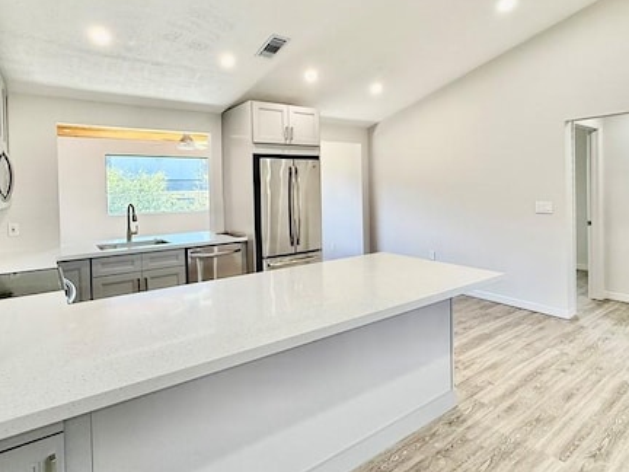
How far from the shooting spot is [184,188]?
596 cm

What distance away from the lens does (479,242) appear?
469cm

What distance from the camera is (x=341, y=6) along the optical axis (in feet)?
9.09

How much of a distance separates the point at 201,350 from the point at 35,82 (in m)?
3.12

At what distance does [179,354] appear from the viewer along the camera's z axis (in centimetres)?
121

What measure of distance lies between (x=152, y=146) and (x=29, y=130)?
245 centimetres

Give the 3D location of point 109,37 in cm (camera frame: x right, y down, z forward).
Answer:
(-146, -142, 260)

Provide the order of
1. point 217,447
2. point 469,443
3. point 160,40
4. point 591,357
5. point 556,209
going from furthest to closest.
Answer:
point 556,209
point 591,357
point 160,40
point 469,443
point 217,447

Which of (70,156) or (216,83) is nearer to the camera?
(216,83)

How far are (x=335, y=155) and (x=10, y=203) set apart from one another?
172 inches

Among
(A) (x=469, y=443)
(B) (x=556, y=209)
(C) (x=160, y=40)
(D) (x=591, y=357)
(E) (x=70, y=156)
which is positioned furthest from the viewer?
(E) (x=70, y=156)

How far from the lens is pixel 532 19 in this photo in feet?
11.6

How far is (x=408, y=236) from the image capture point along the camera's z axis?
5.52 metres

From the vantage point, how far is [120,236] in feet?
18.3

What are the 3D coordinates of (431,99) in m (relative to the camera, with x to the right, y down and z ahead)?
(1.50, -1.77, 4.89)

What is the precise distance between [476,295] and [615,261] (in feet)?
5.29

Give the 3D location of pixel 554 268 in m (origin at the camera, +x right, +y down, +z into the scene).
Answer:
(2.41, 0.30, 4.08)

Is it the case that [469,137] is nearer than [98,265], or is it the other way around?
[98,265]

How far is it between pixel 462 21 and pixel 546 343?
288 cm

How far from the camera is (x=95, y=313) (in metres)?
1.57

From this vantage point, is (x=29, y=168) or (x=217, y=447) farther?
(x=29, y=168)

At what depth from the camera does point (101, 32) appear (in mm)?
2537

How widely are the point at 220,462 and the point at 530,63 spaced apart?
4.43 metres
